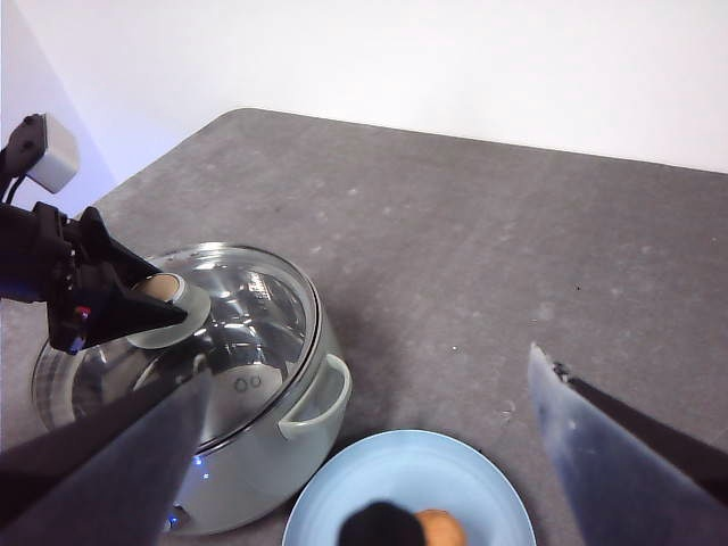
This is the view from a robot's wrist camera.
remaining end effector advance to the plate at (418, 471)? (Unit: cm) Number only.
25.1

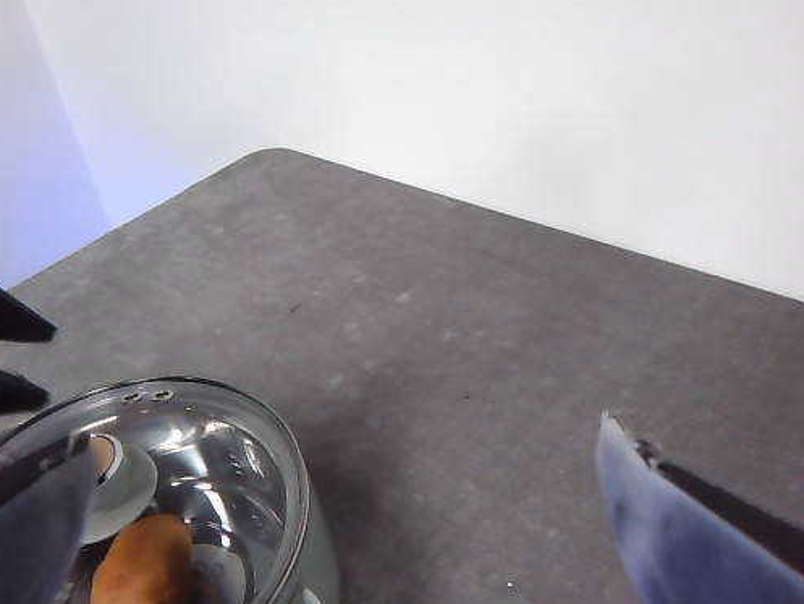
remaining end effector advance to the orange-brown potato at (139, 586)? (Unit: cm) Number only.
23.7

